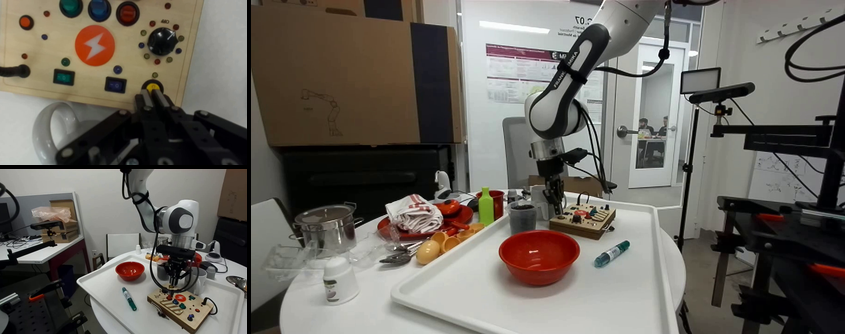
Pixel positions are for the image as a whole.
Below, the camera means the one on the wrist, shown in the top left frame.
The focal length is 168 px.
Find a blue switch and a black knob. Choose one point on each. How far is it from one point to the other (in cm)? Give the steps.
Blue switch: at (115, 85), depth ≈ 17.1 cm
Black knob: at (162, 41), depth ≈ 15.4 cm
Difference across the image ≈ 5.9 cm
Depth difference = 17.1 − 15.4 = 1.7 cm
Total distance = √(difference across the image² + depth difference²) = √(5.9² + 1.7²) = 6.1 cm
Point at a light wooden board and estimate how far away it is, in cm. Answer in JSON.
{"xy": [89, 91], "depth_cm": 17.4}
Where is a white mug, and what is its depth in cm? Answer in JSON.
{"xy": [38, 135], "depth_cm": 13.1}
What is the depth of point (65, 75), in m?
0.169
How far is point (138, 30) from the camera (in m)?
0.163
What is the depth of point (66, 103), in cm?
20.3
